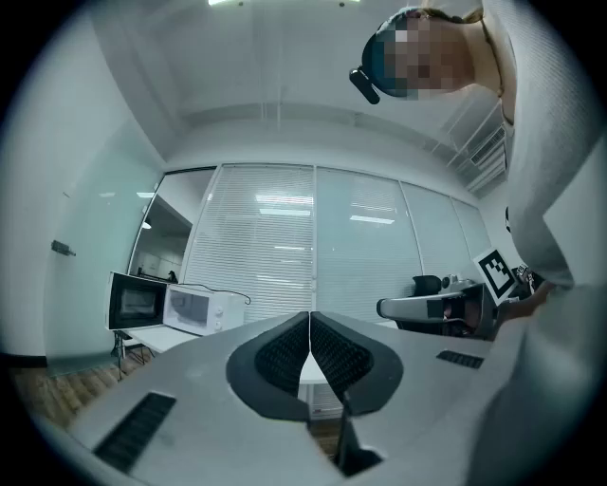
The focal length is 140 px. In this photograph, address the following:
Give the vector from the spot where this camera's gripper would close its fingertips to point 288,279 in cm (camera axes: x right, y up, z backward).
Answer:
(-14.1, -22.3, -95.4)

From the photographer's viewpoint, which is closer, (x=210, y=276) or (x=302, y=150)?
(x=210, y=276)

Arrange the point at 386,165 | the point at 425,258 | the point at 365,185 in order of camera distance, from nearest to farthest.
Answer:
the point at 425,258 → the point at 365,185 → the point at 386,165

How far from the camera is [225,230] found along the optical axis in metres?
1.172

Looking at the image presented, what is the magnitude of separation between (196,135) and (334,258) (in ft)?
8.893

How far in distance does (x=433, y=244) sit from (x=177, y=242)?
3.913m

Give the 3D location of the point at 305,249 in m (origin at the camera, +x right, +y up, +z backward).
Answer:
(-0.004, -0.049, -1.161)

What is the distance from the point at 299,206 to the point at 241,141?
1283 millimetres

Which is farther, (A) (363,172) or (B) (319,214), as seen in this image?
(A) (363,172)

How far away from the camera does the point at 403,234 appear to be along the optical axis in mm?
1283

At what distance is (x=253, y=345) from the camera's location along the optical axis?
6.3 centimetres

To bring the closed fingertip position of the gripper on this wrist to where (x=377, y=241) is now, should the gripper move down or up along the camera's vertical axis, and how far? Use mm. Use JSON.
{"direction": "up", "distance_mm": 68}

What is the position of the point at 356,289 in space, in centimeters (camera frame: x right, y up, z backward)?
(39.1, -36.9, -106.5)

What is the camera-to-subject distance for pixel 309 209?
1.300 m

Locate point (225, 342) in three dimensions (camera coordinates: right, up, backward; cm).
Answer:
(-4.3, -5.3, -6.1)

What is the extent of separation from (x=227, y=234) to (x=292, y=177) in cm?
87.7

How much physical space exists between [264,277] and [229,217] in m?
0.645

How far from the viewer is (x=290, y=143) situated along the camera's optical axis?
5.229 feet

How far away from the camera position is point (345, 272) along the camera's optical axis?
43.60 inches

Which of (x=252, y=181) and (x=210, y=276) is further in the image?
(x=252, y=181)

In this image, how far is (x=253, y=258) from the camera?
1.103 meters

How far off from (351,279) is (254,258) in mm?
787

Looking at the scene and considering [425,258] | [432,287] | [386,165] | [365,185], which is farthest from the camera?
[386,165]

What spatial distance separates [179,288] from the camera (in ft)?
2.045

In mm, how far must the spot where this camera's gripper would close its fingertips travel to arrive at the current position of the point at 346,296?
1043

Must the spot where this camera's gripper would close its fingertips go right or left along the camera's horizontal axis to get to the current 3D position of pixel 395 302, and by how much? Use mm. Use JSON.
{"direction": "right", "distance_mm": 91}

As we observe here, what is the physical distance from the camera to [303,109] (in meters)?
1.736
